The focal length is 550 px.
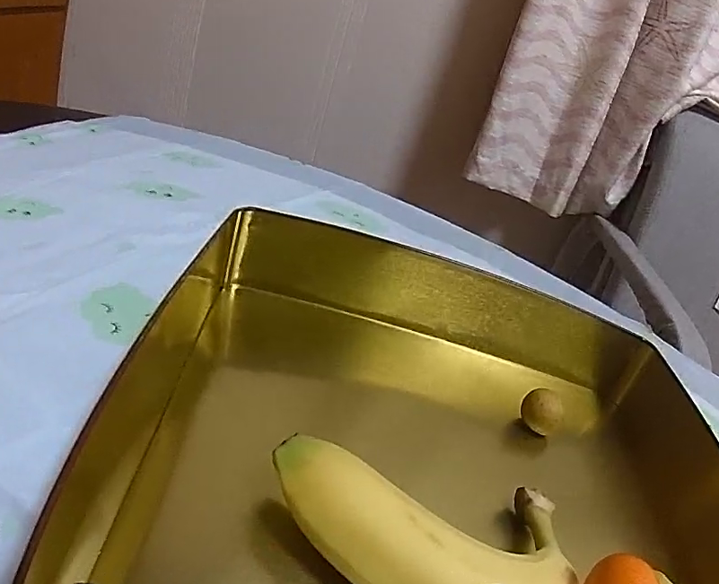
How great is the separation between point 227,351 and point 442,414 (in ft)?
0.374

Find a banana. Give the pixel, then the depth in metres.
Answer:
(407, 543), 0.152 metres

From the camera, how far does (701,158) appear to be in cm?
95.9

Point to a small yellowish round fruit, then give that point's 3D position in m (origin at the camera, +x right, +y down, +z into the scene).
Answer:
(543, 409), at (0.100, 0.058, 0.280)

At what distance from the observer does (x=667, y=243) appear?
999mm

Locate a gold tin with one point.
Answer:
(147, 399)

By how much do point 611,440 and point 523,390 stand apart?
0.067 m

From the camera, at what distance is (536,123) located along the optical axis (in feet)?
3.496

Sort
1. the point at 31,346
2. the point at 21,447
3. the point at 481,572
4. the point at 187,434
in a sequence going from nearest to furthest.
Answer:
the point at 481,572
the point at 21,447
the point at 187,434
the point at 31,346

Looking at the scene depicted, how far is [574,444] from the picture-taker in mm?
296

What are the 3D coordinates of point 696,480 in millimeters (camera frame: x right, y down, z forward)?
(189, 88, 251)

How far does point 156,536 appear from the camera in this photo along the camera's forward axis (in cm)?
16.2

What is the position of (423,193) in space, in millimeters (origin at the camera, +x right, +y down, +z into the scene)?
(160, -250, 1359)

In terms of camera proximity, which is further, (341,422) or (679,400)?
(679,400)

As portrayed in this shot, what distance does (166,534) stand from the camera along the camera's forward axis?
16.4 centimetres

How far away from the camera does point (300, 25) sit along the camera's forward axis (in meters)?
1.244

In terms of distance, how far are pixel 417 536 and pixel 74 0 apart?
5.465 ft

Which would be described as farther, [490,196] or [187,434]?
[490,196]

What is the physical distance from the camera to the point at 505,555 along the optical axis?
16.4 cm

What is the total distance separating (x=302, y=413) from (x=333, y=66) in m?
1.200
